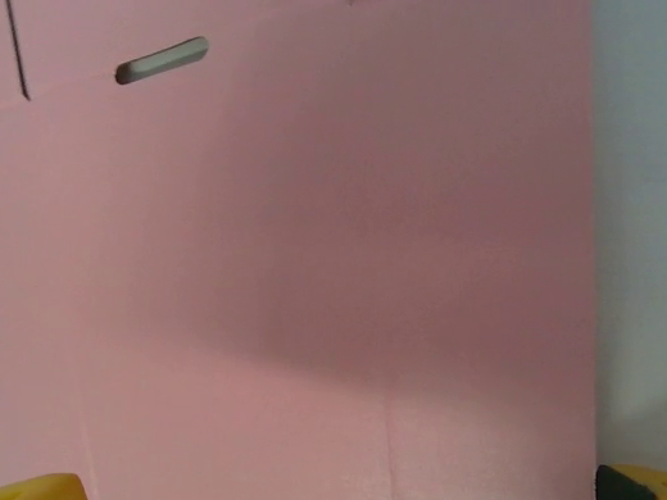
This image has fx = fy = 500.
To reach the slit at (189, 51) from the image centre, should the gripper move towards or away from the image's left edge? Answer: towards
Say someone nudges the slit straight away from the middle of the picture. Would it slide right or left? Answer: left
